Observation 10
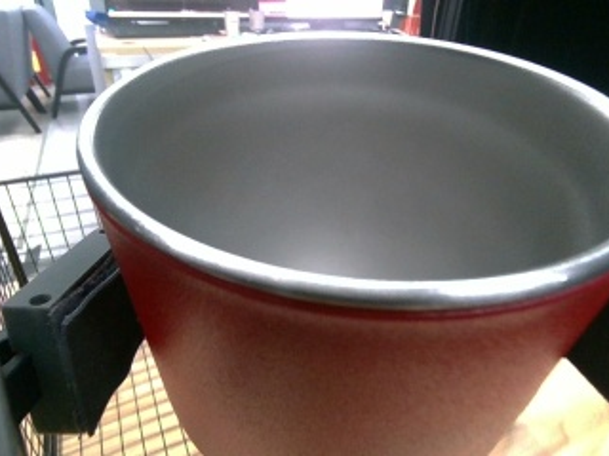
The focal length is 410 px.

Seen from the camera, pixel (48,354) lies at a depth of 65 mm.
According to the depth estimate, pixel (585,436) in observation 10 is 306 mm from the camera.
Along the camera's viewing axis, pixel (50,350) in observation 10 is 65 mm out.
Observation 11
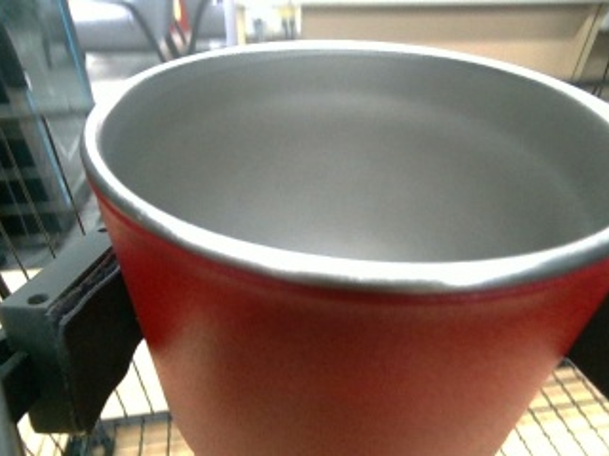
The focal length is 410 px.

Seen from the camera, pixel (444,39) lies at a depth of 1379 mm.
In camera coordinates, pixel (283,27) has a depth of 1257 mm.
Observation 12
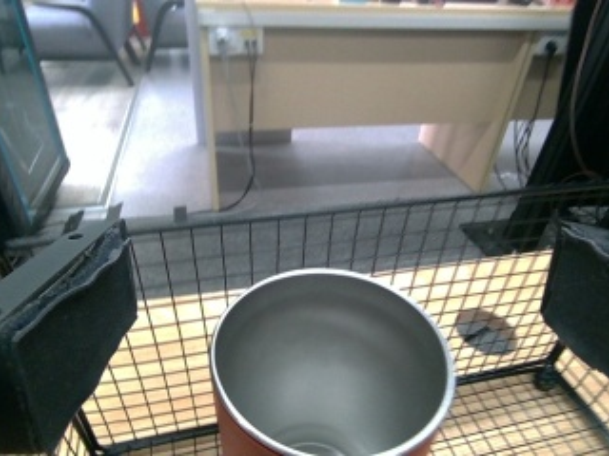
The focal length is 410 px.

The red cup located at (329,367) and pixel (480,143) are 1848 mm apart.
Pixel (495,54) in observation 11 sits 1441 mm from the camera.
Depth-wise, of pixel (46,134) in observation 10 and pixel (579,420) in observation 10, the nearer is pixel (579,420) in observation 10.
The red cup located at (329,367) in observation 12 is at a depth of 199 mm.
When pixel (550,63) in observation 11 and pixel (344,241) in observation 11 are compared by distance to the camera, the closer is pixel (344,241) in observation 11.
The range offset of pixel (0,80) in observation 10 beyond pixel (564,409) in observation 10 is 2213 mm.
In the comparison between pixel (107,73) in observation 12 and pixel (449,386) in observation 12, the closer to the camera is pixel (449,386) in observation 12.
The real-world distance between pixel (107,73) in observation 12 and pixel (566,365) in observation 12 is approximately 3386 mm.
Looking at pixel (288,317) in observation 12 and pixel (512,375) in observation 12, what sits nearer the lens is pixel (288,317) in observation 12.
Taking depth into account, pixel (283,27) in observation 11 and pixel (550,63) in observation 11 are 985 mm apart.
